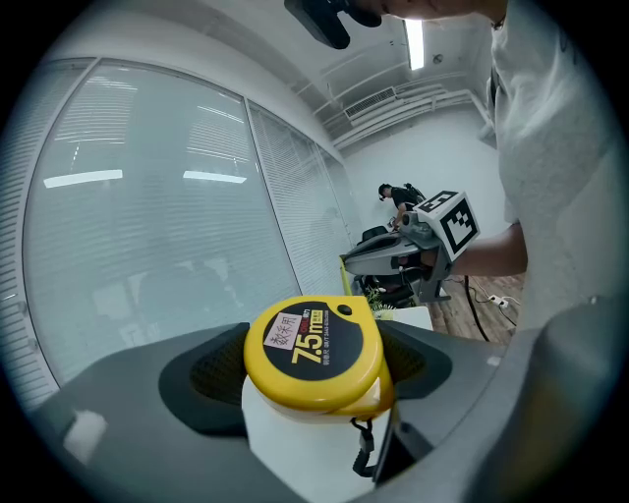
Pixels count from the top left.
Give me the range from the camera to the point at (389, 315). 34.1 centimetres
Depth of the point at (252, 256) from the viewer? 64.2 centimetres
Find the distance between the point at (262, 157) and the camera. 83.4 centimetres
Is the point at (421, 227) nearer than 11 centimetres to the camera or not? no
how about the point at (224, 303), is it farther than 20 centimetres from the camera yes
Is the point at (297, 152) more in the foreground than the point at (450, 236)? no
need distance the point at (252, 256) to the point at (421, 227) 63.7 centimetres
